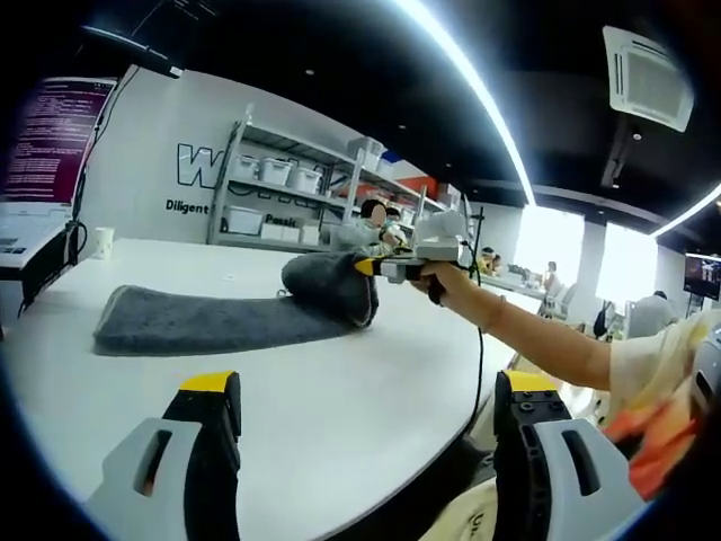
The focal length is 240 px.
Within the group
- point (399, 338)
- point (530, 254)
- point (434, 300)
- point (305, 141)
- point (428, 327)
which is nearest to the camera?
point (434, 300)

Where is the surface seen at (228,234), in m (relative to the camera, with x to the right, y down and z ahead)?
(-1.321, -0.336, 2.024)

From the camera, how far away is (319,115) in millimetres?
2817

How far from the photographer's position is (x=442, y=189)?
5.078 metres

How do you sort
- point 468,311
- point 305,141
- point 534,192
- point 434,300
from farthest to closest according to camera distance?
point 534,192 > point 305,141 > point 434,300 > point 468,311

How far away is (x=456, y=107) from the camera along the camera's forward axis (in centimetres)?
241.0

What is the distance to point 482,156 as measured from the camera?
3624 mm

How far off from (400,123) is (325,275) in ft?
11.501

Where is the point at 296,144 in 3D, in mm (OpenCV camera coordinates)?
(-760, -1394, 2333)

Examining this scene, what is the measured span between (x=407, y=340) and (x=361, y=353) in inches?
4.62

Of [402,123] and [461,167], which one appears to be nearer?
[402,123]

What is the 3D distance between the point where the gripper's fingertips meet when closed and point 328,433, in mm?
107

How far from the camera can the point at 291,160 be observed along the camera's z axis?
107.30 inches

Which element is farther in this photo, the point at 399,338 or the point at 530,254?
the point at 530,254

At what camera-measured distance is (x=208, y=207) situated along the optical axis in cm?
218.7

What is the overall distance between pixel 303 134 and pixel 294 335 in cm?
316.4

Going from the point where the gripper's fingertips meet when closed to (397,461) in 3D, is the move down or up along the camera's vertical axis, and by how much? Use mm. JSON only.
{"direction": "down", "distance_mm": 107}

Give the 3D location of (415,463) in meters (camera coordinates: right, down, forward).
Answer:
(0.042, 0.161, 0.147)

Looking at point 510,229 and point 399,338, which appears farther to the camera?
point 510,229

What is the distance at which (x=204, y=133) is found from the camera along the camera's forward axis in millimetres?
1877

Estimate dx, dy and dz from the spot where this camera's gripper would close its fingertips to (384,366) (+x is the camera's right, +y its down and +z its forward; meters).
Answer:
(0.030, 0.084, 0.188)

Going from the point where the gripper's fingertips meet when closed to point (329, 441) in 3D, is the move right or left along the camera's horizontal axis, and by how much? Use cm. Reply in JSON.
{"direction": "left", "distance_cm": 2.7}

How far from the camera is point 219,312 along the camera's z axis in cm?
32.1

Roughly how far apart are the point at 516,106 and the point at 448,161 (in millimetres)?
2224

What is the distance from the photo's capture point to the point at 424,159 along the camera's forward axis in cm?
426.2

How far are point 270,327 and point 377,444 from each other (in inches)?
9.28

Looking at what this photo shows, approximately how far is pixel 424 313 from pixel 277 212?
2.671 meters
